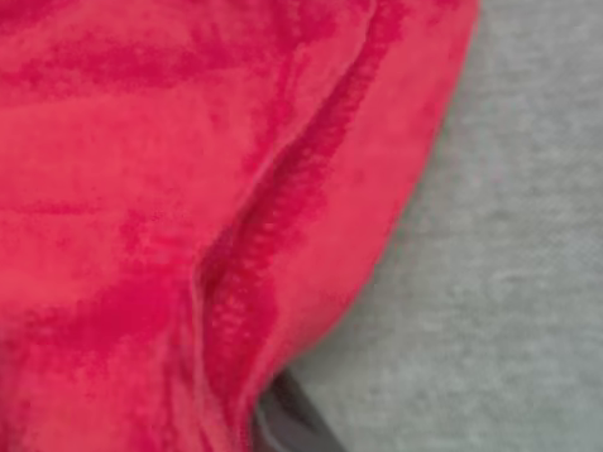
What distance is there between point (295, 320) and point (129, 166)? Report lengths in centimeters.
about 4.7 centimeters
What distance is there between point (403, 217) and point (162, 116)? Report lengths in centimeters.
about 5.0 centimeters
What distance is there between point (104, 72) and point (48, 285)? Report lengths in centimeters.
about 5.0 centimeters
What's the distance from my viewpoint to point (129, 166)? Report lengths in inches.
about 4.7 inches
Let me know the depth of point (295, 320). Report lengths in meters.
about 0.098 meters
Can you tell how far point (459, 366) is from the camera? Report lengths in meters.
about 0.100 meters
